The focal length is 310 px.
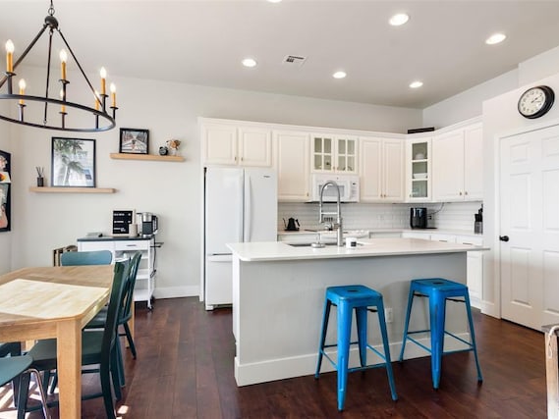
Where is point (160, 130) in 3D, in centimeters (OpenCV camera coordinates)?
(-164, -108, 433)

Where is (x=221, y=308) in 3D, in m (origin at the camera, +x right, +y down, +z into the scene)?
(-0.72, 1.24, 3.91)

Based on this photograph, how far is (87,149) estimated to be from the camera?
4.09m

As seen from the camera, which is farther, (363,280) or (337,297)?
(363,280)

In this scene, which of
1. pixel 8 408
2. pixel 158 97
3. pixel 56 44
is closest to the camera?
pixel 8 408

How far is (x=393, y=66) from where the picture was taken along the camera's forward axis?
12.6ft

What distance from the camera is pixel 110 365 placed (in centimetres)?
193

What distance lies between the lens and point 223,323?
3374mm

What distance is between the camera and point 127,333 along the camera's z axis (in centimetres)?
245

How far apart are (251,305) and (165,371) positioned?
0.86 metres

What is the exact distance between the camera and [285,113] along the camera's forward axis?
15.9 feet

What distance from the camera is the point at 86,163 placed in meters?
4.08

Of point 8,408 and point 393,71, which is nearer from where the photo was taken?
point 8,408

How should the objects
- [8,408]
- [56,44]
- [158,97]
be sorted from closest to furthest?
[8,408], [56,44], [158,97]

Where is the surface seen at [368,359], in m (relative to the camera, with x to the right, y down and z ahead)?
(0.70, 1.17, 2.44)

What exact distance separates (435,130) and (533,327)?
115 inches

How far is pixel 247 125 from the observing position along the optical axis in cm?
429

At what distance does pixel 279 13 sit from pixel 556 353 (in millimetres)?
3009

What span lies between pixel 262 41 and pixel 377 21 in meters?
1.15

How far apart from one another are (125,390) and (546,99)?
4.35m

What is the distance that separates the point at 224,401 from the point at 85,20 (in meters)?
3.43

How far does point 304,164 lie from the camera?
15.0ft

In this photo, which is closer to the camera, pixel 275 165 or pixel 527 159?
pixel 527 159
